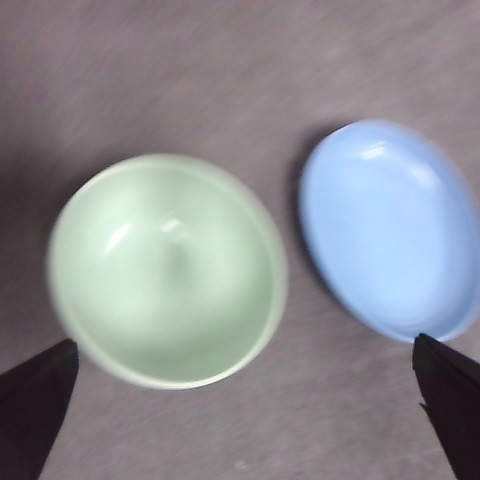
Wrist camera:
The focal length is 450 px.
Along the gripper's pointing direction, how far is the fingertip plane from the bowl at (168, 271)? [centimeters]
18.6 cm.

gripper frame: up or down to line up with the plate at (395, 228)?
Down.

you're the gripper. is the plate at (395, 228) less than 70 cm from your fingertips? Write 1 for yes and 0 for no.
1

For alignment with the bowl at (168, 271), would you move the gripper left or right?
Left.

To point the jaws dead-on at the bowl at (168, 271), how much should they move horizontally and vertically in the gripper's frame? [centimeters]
Left 5.7 cm, down 6.1 cm.

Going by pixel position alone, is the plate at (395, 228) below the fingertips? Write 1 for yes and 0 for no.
0.

